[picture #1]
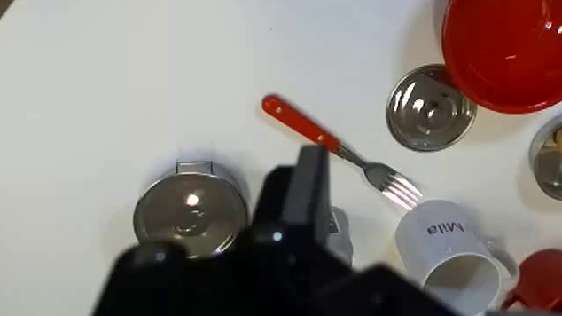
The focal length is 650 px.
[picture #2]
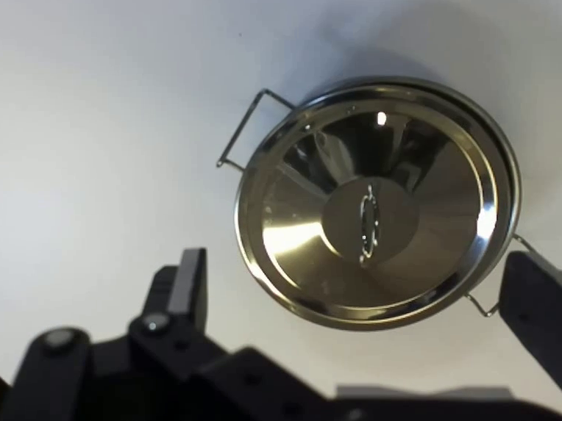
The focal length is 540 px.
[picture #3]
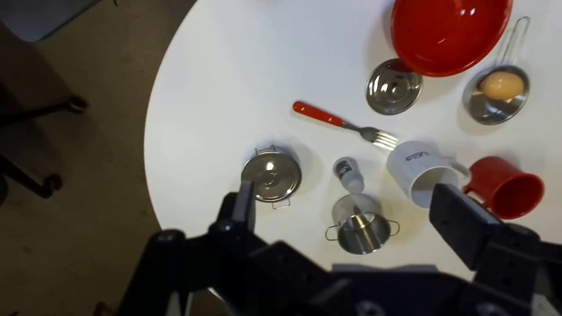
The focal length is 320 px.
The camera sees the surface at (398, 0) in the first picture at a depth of 22.8 in.
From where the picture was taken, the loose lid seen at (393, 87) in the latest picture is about 20.6 in away.
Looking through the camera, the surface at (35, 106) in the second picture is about 9.0 in away.
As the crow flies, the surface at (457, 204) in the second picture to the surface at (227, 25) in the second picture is 4.4 in.
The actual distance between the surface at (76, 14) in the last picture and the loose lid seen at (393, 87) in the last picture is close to 17.8 in.
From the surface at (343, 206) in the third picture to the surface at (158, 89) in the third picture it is 15.1 in.
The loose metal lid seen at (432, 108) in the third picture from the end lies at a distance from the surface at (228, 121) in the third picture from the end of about 7.7 in.
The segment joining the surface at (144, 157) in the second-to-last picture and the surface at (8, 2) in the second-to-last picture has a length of 3.2 in.
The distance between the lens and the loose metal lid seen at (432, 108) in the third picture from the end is 24.5 in.
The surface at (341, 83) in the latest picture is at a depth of 20.6 in.
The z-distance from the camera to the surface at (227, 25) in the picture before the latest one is 8.4 in.
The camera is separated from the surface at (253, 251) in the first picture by 4.6 in.
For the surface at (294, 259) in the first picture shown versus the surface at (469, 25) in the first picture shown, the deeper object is the surface at (469, 25) in the first picture shown.
